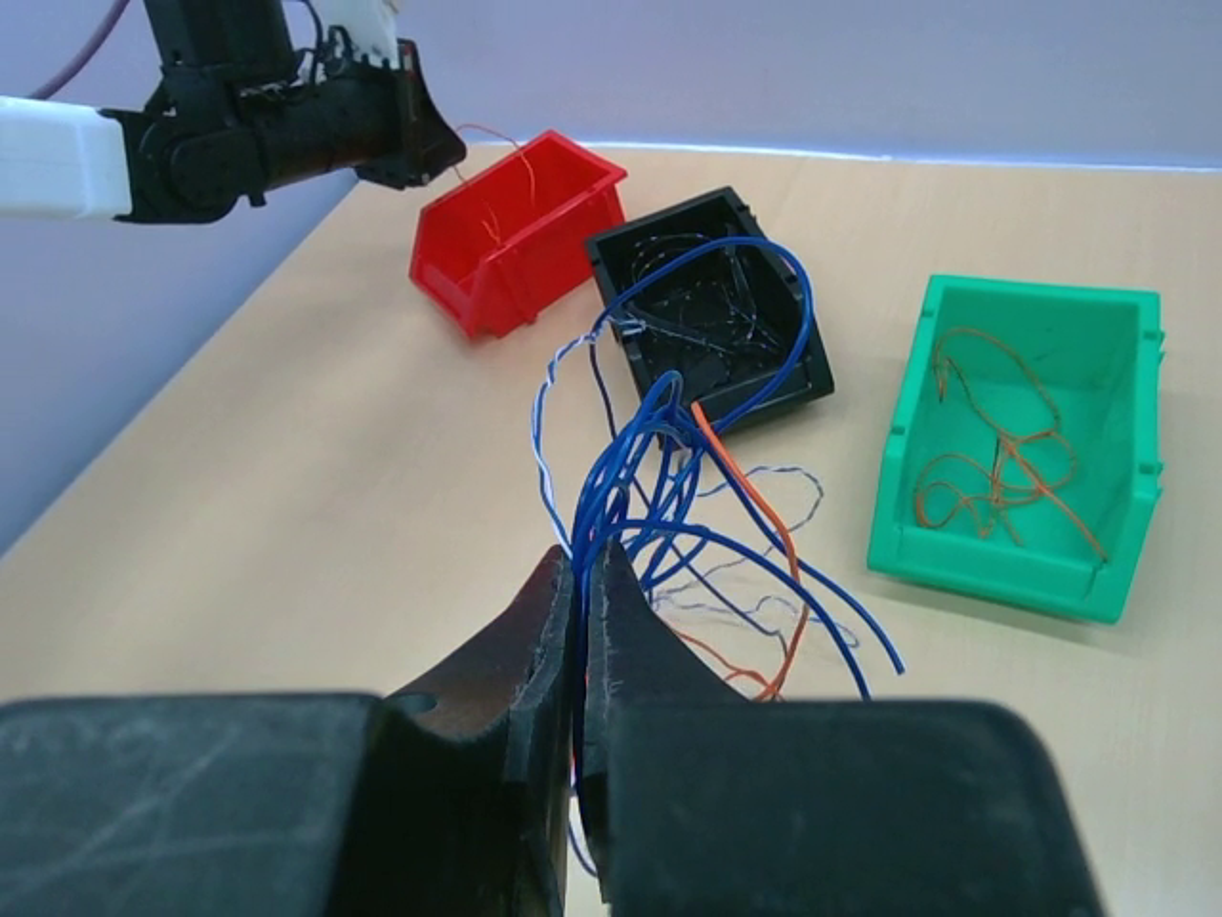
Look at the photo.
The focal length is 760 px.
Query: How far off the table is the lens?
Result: The camera is at 16.1 inches.
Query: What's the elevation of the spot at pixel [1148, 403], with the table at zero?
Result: It's 3.1 inches up.
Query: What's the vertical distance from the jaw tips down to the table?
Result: The drop is 11.2 inches.
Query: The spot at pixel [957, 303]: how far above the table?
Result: It's 2.7 inches up.
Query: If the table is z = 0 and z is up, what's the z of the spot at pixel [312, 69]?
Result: It's 9.1 inches up.
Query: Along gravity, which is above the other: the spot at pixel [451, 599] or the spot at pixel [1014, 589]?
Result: It's the spot at pixel [1014, 589].
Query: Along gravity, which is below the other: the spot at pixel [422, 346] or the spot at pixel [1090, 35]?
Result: It's the spot at pixel [422, 346].
